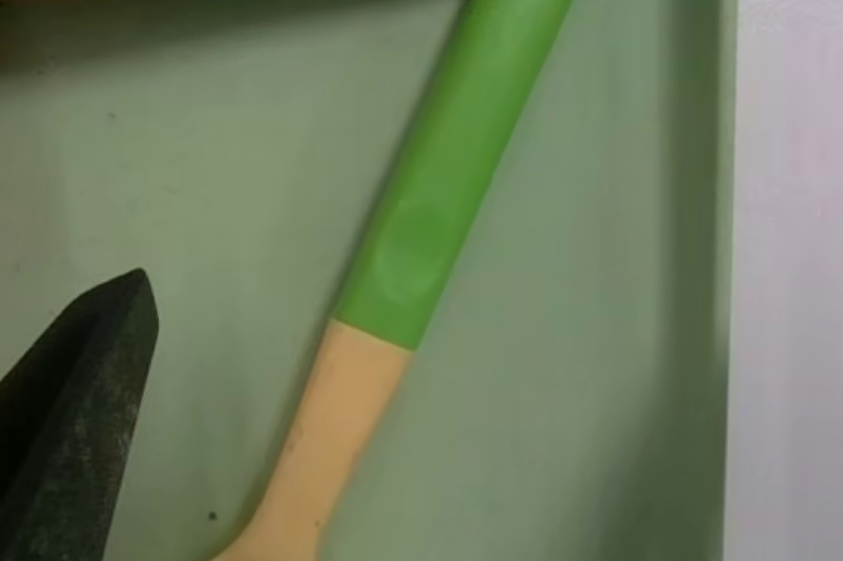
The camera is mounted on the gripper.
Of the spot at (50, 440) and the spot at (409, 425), the spot at (50, 440) is higher.
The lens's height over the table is 16 centimetres.
